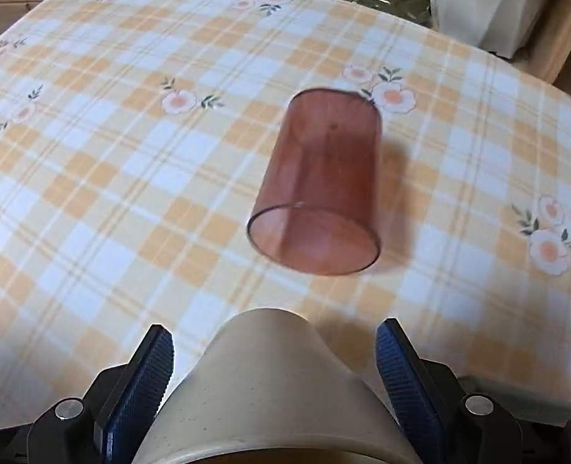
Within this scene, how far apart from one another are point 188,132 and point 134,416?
23.8 centimetres

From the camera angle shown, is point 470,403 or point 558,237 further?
point 558,237

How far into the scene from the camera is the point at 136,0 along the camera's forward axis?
39.4 centimetres

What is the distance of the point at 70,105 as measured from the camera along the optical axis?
11.90 inches

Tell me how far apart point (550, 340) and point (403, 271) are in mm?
116

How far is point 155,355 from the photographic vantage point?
95mm

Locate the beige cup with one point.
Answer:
(277,454)

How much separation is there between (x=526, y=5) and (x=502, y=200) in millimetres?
228

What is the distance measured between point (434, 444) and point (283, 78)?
300mm

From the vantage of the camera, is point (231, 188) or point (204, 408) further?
point (231, 188)

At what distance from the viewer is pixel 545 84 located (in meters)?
0.318

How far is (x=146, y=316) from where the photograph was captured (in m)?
0.214

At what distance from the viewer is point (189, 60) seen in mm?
324

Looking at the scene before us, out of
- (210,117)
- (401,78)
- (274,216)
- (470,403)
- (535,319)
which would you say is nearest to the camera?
(470,403)

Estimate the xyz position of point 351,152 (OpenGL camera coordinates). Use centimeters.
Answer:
(3.3, 4.0, -19.1)

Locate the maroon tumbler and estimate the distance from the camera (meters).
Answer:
(318, 182), 0.178 meters

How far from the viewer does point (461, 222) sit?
0.245 meters

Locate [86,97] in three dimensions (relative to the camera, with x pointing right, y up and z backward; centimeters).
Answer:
(-18.1, 12.4, -30.6)

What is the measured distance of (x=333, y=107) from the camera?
0.679 ft
